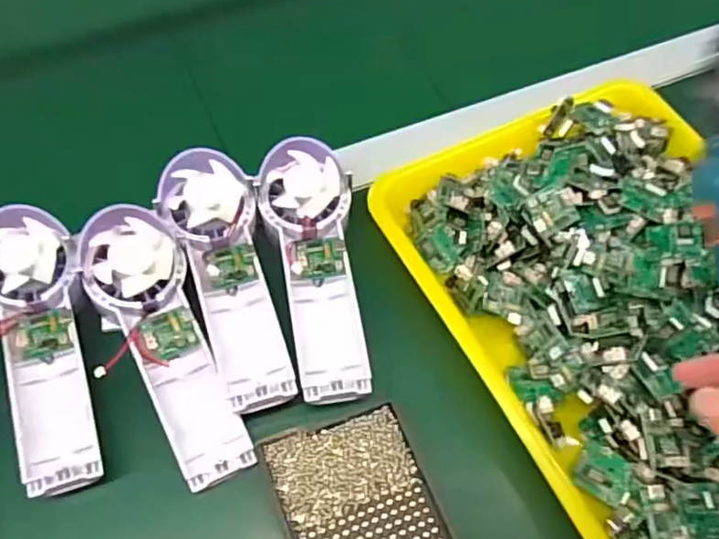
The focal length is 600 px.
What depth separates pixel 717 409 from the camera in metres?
0.276

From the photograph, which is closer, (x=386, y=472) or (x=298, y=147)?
(x=386, y=472)

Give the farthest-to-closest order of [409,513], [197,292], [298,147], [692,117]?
[692,117] > [298,147] > [197,292] > [409,513]

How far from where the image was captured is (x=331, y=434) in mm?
351

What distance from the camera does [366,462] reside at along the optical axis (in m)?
0.345

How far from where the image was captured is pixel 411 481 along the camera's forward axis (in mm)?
342

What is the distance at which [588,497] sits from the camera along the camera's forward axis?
34.6cm

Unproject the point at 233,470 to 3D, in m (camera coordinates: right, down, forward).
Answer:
(-0.075, 0.119, 0.342)

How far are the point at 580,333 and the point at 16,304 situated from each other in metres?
0.361

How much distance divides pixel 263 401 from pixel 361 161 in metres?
0.219

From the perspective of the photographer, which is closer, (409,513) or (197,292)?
(409,513)

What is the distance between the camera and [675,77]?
0.510 meters

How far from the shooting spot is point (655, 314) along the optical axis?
37.8 cm

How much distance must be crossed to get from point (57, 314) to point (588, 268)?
0.336m

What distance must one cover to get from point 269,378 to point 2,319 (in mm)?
171

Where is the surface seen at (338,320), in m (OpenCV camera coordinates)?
(-0.014, 0.034, 0.381)

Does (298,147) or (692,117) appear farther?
(692,117)

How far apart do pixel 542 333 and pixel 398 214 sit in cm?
13.1

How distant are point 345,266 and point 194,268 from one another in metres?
0.097

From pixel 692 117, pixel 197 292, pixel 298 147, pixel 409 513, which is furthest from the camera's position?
pixel 692 117

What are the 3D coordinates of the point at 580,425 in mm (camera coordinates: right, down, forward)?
(136, 98, 372)

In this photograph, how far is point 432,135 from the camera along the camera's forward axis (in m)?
0.495

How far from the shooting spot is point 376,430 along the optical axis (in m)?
0.354
